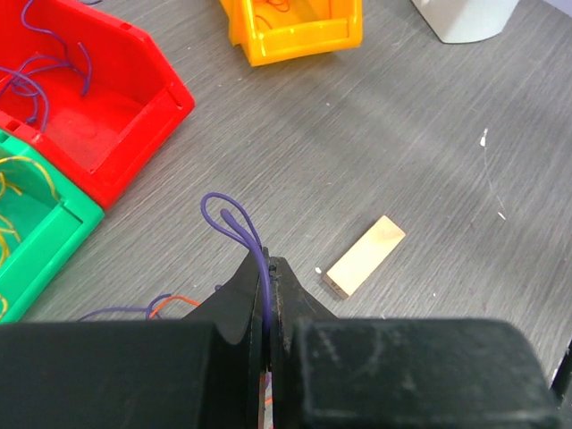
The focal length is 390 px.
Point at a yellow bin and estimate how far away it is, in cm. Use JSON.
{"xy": [282, 30], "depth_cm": 35.8}
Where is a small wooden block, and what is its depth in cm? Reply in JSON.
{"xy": [382, 237], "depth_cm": 31.4}
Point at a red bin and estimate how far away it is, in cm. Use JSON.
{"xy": [111, 124], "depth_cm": 33.8}
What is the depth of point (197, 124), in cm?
35.4
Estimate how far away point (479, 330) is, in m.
0.03
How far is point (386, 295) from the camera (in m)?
0.31
